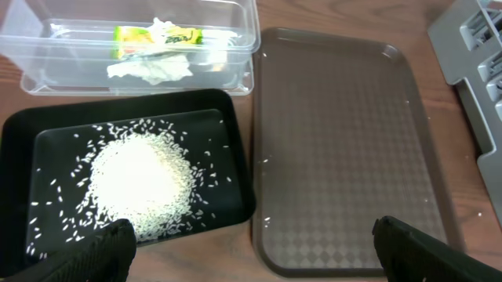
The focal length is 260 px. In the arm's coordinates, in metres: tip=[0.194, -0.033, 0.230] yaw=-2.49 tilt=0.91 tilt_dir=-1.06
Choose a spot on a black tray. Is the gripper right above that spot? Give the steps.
Black tray: pixel (41, 146)
Going straight down, the gripper lands at: (216, 251)
Gap right in the picture ~ -0.234 m
Gap up in the picture ~ 0.120 m
Picture right, in the arm's axes = (cos(yaw), sin(yaw)) = (cos(-2.49), sin(-2.49)) = (-0.795, -0.606)
Picture up, in the arm's axes = (-sin(yaw), cos(yaw)) = (0.606, -0.795)
Move = gap right * picture right + gap up * picture up = -0.234 * (-0.795, -0.606) + 0.120 * (0.606, -0.795) = (0.259, 0.046) m
New position = tip + move = (0.194, -0.033) + (0.259, 0.046) = (0.453, 0.013) m
Length of the move = sqrt(0.259**2 + 0.046**2) = 0.263 m
Lined up (within 0.02 m)? 0.263 >= 0.02, so no
